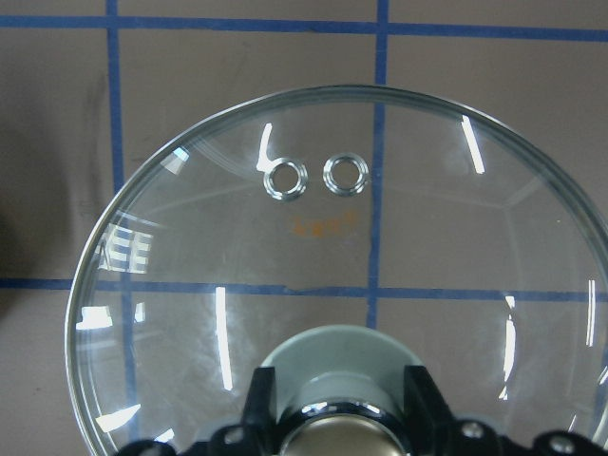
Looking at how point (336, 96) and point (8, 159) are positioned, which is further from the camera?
point (8, 159)

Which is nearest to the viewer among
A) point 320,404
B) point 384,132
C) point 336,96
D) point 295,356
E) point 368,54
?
point 320,404

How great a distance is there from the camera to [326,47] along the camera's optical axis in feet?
1.272

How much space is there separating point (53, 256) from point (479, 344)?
40.6 cm

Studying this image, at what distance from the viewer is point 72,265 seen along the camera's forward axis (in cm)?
41.8

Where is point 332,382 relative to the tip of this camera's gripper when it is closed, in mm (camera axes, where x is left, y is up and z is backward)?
(3, 8, 15)

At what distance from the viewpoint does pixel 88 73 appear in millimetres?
391

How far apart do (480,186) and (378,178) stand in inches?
3.35

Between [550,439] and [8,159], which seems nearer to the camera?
[550,439]

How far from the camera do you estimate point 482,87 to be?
15.52 inches

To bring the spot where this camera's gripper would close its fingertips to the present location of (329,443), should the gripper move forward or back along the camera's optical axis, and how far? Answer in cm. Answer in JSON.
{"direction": "back", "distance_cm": 3.1}

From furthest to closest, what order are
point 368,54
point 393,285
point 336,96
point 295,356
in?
point 393,285
point 368,54
point 336,96
point 295,356

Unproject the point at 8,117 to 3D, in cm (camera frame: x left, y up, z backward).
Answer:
(27.4, 9.8, -39.7)

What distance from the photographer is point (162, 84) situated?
1.287 feet

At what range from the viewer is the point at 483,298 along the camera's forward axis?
407 millimetres

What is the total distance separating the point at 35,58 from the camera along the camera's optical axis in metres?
0.389

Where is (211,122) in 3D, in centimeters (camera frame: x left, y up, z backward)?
(4.9, 5.2, -22.0)

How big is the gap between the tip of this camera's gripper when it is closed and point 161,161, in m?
0.134

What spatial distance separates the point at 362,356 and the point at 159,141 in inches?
12.49

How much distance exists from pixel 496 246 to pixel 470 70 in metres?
0.159

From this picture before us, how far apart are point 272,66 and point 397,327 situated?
0.267 metres

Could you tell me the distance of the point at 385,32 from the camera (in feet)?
1.266

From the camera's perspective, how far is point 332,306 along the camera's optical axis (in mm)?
414

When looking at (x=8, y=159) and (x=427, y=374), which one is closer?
(x=427, y=374)

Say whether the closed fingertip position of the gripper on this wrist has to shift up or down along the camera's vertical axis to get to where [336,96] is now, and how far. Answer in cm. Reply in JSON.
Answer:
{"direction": "up", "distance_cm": 12.4}

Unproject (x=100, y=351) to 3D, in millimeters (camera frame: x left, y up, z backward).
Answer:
(108, -65, -225)

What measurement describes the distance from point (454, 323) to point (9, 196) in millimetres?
433
